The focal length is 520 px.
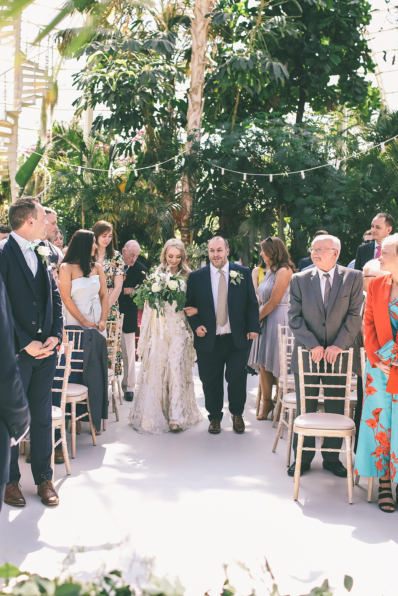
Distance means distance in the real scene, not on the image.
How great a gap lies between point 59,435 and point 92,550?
1.90 m

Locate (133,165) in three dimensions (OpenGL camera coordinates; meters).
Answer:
(-1.46, 2.95, -11.54)

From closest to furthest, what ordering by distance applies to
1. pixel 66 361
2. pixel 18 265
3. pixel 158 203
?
pixel 18 265, pixel 66 361, pixel 158 203

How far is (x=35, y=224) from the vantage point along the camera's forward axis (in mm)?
3279

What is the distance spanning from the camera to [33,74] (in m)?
0.53

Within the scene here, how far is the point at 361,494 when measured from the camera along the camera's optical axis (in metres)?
3.69

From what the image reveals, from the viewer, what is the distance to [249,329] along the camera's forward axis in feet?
16.8

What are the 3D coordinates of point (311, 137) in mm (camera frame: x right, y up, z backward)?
(2242, 3199, -10281)

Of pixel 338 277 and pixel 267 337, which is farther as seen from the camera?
pixel 267 337

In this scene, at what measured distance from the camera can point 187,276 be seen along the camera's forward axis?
5328mm

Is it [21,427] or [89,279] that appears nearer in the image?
[21,427]

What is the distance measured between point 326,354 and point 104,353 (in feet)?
6.91

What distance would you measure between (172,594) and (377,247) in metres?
4.87

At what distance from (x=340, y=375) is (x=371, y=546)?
47.5 inches

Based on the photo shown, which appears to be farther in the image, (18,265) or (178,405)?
(178,405)

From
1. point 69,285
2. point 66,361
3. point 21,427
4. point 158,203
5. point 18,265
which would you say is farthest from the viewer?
point 158,203

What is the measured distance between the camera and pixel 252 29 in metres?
9.93

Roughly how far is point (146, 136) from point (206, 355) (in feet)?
23.6

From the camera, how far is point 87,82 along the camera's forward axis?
333 inches

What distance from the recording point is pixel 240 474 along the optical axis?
3.98 metres

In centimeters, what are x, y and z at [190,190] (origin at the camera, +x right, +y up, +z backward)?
(-16, 214, -1034)

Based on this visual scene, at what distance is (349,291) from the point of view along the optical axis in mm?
3943

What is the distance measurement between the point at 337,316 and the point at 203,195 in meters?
6.94
